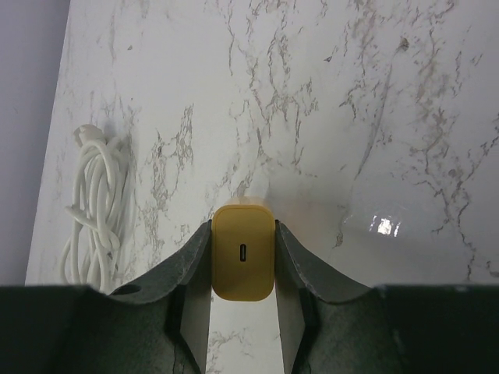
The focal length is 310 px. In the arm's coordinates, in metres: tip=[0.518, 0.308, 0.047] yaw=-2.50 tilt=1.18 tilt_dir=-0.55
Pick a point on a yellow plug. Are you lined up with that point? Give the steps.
Yellow plug: at (243, 225)
Where the gripper would land if lowered straight down: (283, 231)
Gap right in the picture ≈ 0.013 m (measured parallel to the ground, though from here the point appears left of the landing spot)
Gap up in the picture ≈ 0.001 m
Picture right, in the arm's axes = (cos(yaw), sin(yaw)) = (cos(-2.50), sin(-2.50)) = (-0.801, -0.598)
Picture up, in the arm's axes = (-sin(yaw), cos(yaw)) = (0.598, -0.801)
Move = gap right × picture right + gap up × picture up = 0.013 × (-0.801, -0.598) + 0.001 × (0.598, -0.801) = (-0.010, -0.009) m
New position = tip + move = (0.518, 0.308) + (-0.010, -0.009) = (0.508, 0.299) m
Distance to move = √((-0.010)² + (-0.009)²) = 0.013 m
Lined up (within 0.02 m)? 0.013 < 0.02, so yes
